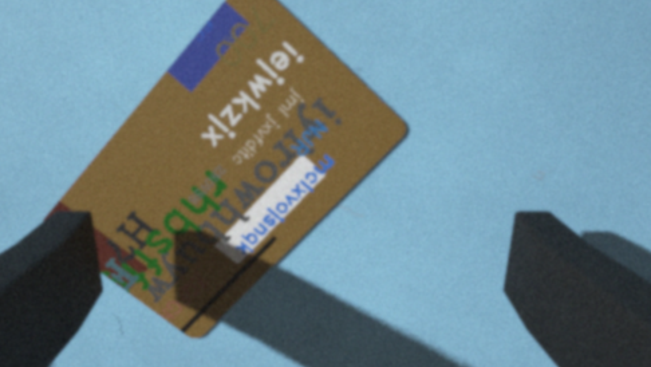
- Need depth of the card seen at <229, 161> from the camera.
- about 5.8in
- How far is the spot at pixel <375, 316> from me, looking through this camera?
- about 6.5in
- What's the camera depth reading for the spot at pixel <294, 302>?
- about 6.4in
- Which is the far one, the spot at pixel <492, 360> or the spot at pixel <565, 94>?
- the spot at pixel <492, 360>
- how far between the card seen at <229, 161> and the spot at pixel <565, 94>
- about 3.4in
- The spot at pixel <343, 118> to the spot at pixel <492, 360>, how far?
- about 3.4in
- please estimate depth for the spot at pixel <182, 304>
- about 6.3in
